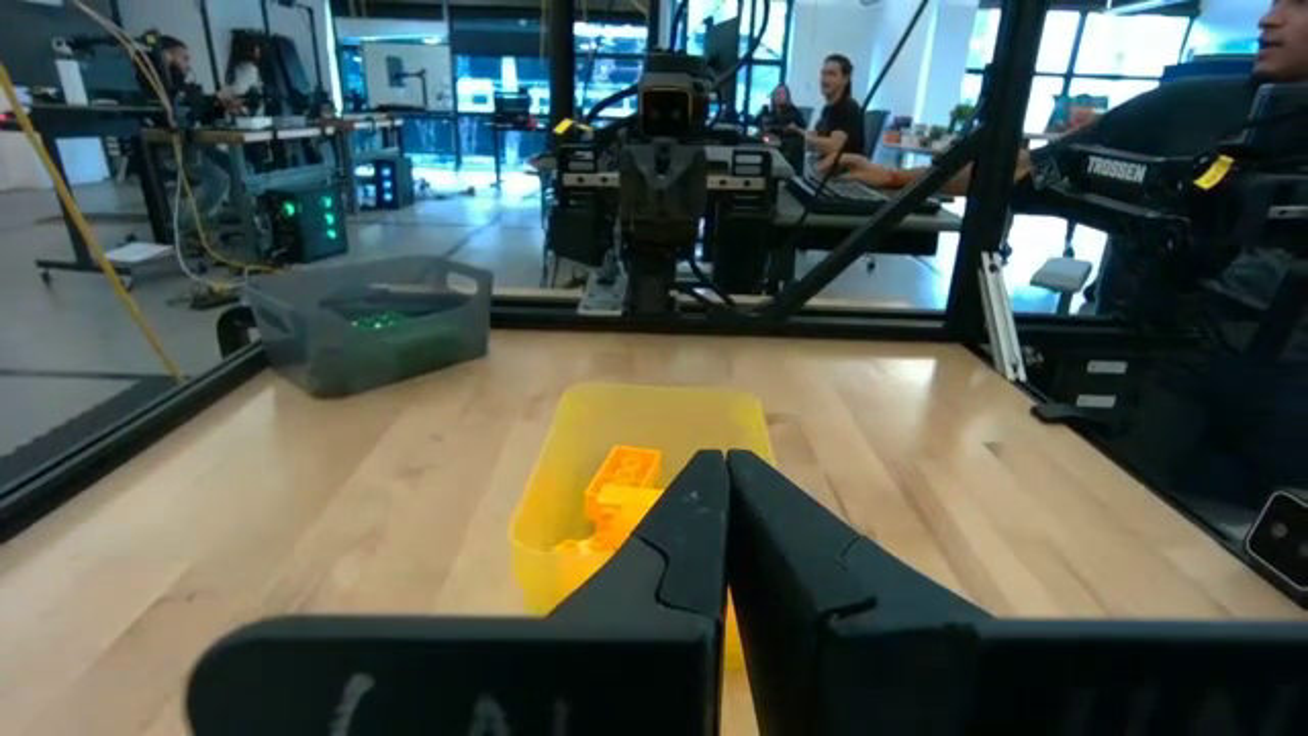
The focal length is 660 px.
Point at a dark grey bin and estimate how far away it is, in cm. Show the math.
Location: (360, 350)
Opposite edges: (263, 339), (488, 312)
Apparent span = sqrt((488 - 263)^2 + (339 - 312)^2) = 227 px
True span ≈ 19.6 cm
Distance from the camera = focal length * true span / apparent span = 660 * 19.6 / 227 = 57.0 cm
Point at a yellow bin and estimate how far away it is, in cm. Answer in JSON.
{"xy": [679, 422], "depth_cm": 44.0}
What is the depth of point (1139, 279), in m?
0.779
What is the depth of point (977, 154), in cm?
69.6
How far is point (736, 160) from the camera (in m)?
0.549
